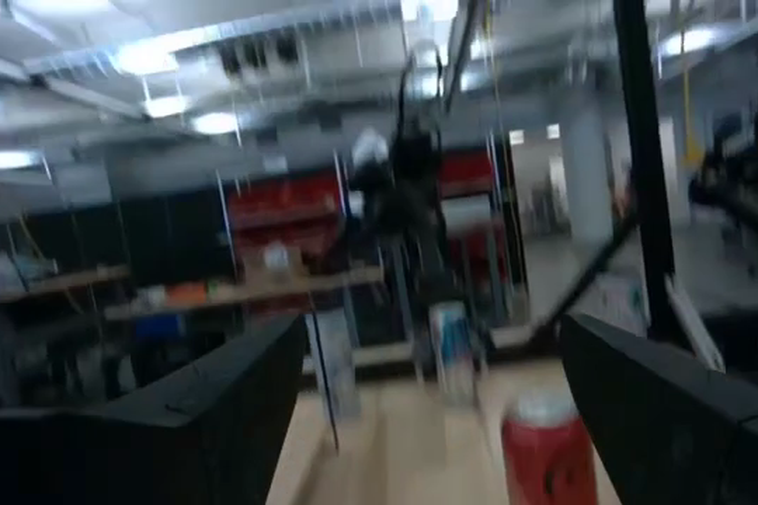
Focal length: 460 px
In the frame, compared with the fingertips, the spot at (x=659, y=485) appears lower.
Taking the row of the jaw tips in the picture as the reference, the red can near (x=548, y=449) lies below it.
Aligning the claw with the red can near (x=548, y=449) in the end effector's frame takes 85 mm to the right and 166 mm down.
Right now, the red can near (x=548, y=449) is 234 mm from the gripper tips.
